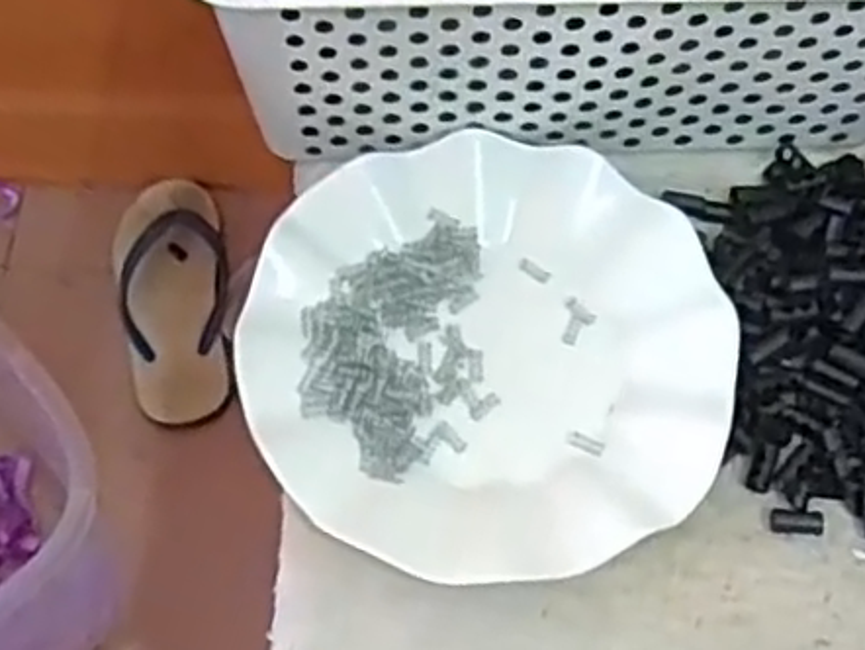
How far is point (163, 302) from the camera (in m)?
0.99
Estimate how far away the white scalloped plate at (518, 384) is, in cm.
45.2
